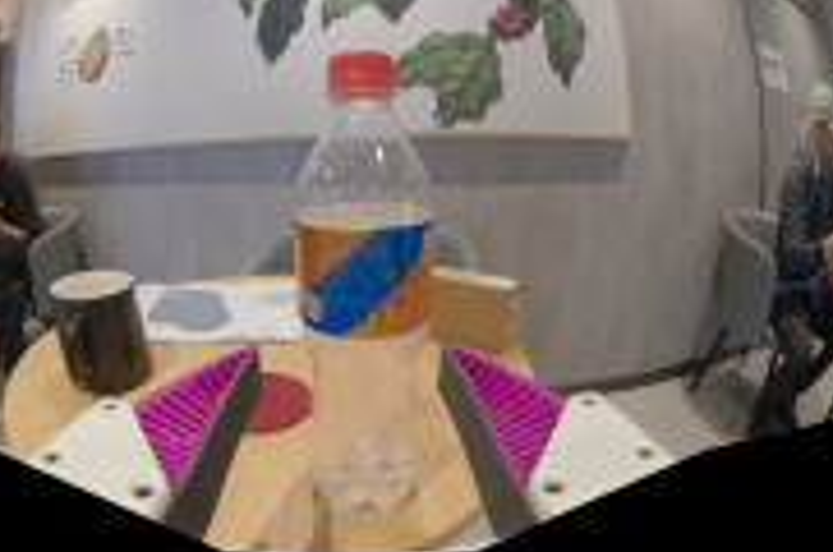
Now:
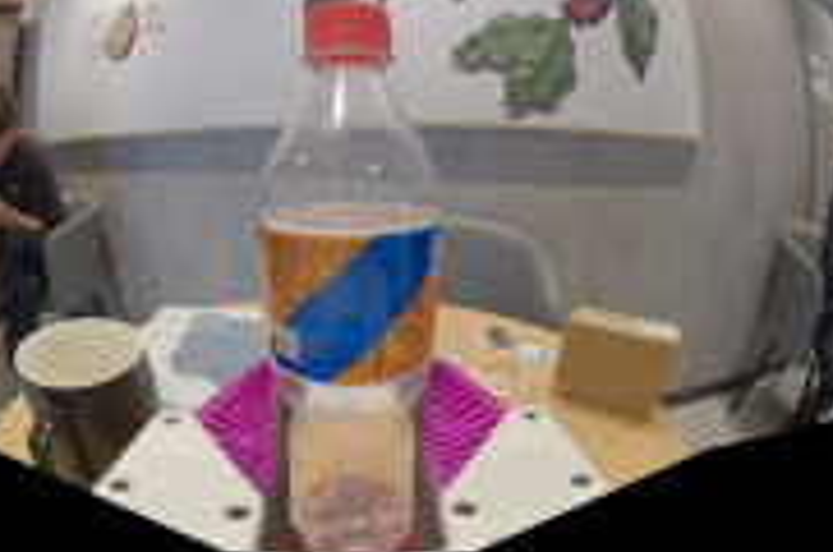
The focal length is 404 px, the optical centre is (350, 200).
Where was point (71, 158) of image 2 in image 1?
[48, 174]
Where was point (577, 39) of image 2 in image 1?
[503, 52]
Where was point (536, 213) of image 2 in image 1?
[468, 212]
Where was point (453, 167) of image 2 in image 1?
hidden
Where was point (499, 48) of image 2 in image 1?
[430, 64]
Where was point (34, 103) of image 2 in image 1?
[12, 121]
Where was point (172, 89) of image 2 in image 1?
[140, 109]
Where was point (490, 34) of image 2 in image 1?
[421, 52]
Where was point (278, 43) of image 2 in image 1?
[234, 66]
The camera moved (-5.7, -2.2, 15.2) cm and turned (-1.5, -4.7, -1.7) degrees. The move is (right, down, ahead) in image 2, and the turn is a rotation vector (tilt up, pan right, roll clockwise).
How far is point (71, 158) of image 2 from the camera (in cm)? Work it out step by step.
Same point in image 1: (48, 174)
Lens distortion: too large to triangulate
Depth by eye ≈ 168.6 cm
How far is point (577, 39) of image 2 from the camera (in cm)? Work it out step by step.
Same point in image 1: (503, 52)
Lens distortion: too large to triangulate
Depth by eye ≈ 98.1 cm
